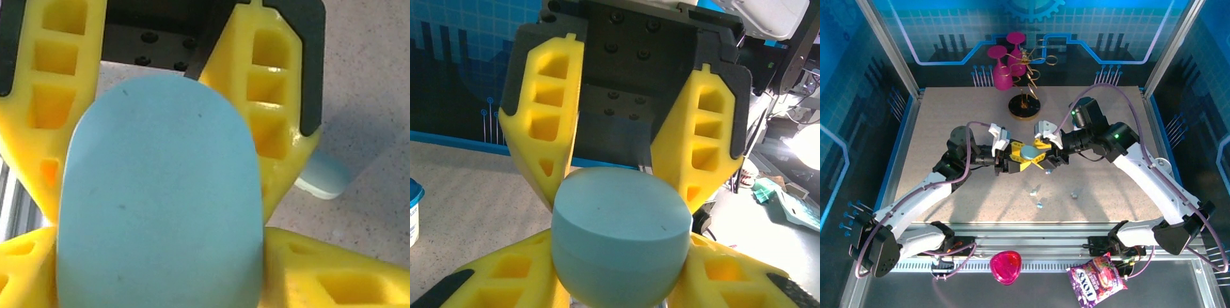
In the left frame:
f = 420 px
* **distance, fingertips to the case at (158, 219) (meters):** 0.018
